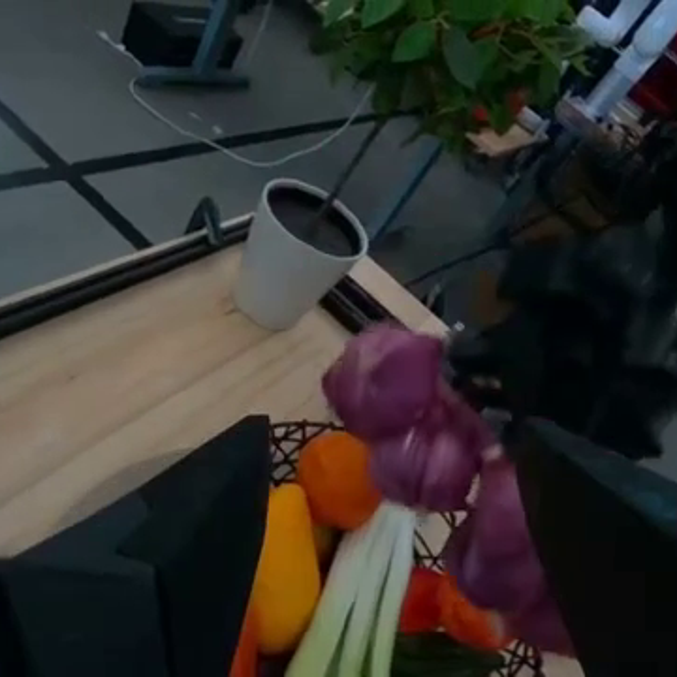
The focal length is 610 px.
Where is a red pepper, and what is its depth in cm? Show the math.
Location: (422, 602)
Edge pixels: (418, 630), (423, 568)
Apparent size = sqrt((423 - 418)^2 + (630 - 568)^2) = 62 px
Physical size ≈ 4.7 cm
Depth = focal length * physical size / apparent size = 610 * 4.7 / 62 = 46.2 cm
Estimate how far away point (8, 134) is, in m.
2.040
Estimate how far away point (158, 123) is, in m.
2.575
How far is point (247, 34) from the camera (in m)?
3.620
